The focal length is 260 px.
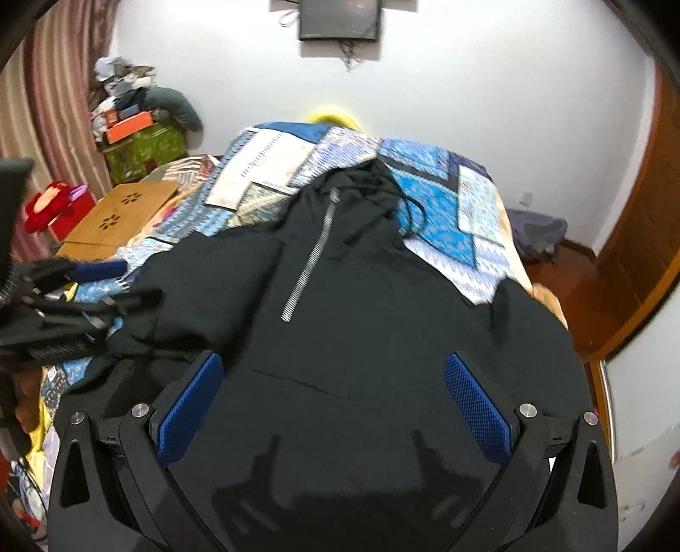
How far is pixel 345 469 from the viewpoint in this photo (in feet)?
0.560

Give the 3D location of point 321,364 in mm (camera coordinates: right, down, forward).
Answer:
(-11, 80, 245)

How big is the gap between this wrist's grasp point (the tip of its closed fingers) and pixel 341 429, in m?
0.112

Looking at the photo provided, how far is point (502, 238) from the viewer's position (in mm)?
494

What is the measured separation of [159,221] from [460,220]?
0.708 metres

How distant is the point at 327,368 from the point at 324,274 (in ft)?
0.407

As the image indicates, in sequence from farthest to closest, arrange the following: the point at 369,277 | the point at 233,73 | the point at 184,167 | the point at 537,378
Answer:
1. the point at 233,73
2. the point at 184,167
3. the point at 369,277
4. the point at 537,378

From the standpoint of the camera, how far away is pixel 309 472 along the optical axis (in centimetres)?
16.9

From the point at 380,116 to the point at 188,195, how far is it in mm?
1062

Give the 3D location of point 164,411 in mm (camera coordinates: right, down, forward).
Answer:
(-55, 42, 65)

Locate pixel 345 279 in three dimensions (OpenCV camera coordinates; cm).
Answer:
(1.6, -0.3, 32.3)

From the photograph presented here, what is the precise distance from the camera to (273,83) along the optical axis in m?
1.089

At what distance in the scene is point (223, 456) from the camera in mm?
172

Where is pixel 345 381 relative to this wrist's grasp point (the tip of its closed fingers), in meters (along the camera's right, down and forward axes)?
(0.011, 0.057, 0.103)

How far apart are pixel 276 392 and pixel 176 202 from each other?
1.948 ft

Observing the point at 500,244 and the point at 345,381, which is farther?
the point at 500,244

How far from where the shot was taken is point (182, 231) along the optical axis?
45.9 centimetres

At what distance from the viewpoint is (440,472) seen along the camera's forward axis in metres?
0.164

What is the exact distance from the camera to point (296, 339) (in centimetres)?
26.4

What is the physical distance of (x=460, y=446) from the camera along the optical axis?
0.180 metres

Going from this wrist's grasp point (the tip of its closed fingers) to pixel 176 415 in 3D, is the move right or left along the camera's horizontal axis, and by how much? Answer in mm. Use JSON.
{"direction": "left", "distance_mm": 52}

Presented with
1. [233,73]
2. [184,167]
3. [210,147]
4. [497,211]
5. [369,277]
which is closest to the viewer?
[369,277]

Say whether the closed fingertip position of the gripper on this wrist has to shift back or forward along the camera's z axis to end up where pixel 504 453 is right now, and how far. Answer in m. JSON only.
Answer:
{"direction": "back", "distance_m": 0.076}

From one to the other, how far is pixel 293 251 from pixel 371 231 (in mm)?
113

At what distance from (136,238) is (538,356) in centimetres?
76.5

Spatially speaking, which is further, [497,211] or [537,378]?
[497,211]

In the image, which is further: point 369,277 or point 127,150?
point 127,150
